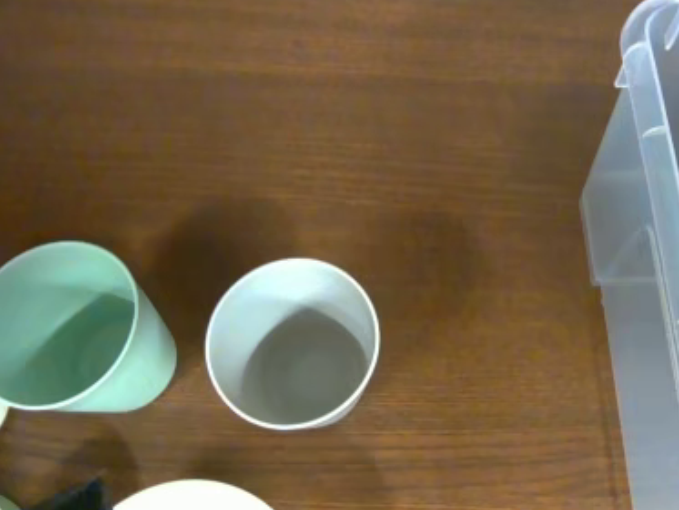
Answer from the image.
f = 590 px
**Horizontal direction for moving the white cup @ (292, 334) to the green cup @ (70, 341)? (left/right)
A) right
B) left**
B

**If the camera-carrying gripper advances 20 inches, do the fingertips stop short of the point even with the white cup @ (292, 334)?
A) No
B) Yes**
A

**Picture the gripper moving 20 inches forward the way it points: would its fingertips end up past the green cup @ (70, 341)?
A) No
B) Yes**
B

